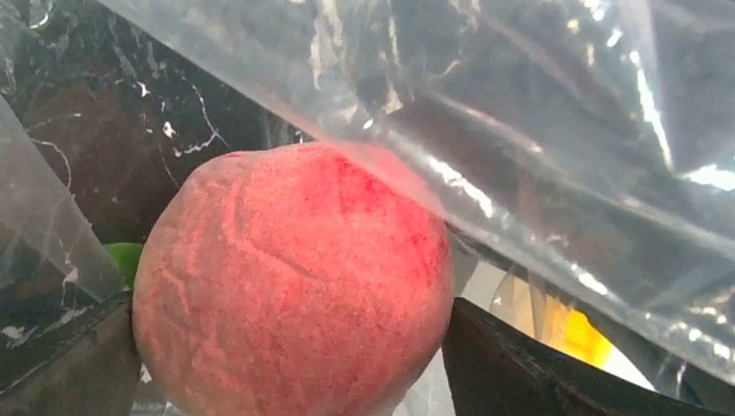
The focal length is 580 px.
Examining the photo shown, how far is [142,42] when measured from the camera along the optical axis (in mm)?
134

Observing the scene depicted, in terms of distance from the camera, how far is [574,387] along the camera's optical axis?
0.089 m

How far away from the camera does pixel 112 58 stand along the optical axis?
12.9 centimetres

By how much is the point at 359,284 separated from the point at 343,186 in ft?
0.072

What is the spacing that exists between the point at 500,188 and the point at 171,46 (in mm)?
88

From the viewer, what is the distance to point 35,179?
0.119 m

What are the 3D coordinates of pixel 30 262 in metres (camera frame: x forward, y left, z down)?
(0.122, 0.076, 0.012)

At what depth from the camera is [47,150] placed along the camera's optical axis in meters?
0.119

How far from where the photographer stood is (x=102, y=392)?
11.2 cm

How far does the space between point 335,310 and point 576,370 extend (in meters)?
0.045

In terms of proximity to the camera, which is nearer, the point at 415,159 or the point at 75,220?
the point at 75,220

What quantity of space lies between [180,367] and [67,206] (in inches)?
1.86

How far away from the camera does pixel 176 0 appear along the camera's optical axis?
0.138 m

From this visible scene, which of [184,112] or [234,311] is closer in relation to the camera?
[234,311]

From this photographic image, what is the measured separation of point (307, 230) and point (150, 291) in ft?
0.119

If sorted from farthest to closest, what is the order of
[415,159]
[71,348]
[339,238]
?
[415,159] → [339,238] → [71,348]

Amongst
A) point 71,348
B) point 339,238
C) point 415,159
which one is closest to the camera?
point 71,348

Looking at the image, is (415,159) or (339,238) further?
(415,159)

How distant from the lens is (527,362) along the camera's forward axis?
3.98 inches

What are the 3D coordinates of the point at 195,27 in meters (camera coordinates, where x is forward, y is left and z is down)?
(0.145, 0.044, -0.046)

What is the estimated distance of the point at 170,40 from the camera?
14.1 cm

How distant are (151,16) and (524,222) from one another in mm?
100

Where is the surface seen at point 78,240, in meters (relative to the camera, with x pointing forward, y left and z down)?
(0.131, 0.070, 0.008)
